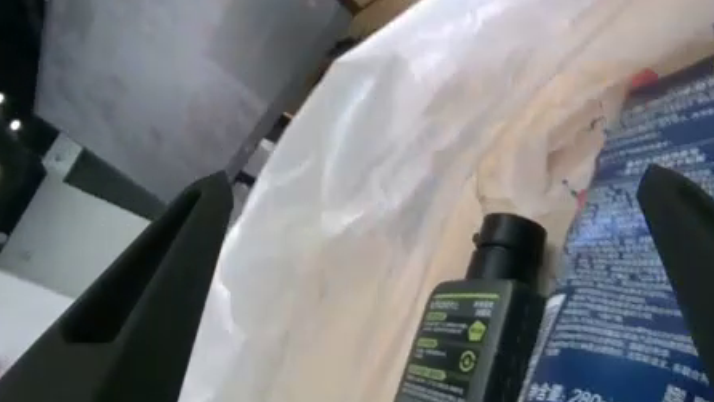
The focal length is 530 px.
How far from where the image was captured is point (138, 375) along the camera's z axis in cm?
7.9

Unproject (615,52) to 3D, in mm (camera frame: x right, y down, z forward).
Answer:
(115, -67, 224)

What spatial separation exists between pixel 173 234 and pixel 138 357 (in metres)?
0.026

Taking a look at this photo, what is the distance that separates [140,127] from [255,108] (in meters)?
0.207

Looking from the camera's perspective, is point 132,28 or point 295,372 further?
point 132,28

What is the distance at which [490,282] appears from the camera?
8.23 inches

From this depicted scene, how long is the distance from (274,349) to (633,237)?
0.152m

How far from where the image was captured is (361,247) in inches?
10.24

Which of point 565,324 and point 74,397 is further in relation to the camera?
point 565,324

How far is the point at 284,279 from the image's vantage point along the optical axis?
0.773 ft

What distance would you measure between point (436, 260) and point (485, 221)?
0.180 feet

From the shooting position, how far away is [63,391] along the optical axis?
0.069 m

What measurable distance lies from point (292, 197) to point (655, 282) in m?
0.154

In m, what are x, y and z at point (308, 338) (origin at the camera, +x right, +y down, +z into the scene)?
(-0.022, 0.064, 0.243)

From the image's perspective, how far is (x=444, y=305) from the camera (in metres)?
0.225

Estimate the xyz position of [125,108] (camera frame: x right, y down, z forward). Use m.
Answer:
(-0.295, -0.119, 0.693)

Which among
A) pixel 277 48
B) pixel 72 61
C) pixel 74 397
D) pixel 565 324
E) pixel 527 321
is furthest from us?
pixel 72 61

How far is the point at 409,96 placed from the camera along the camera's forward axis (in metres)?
0.248

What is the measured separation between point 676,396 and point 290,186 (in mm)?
171

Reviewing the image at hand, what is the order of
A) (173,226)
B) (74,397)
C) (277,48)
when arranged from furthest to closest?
1. (277,48)
2. (173,226)
3. (74,397)

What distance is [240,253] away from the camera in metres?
0.225

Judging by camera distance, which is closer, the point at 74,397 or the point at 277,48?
the point at 74,397

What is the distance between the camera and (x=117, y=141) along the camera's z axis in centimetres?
75.7
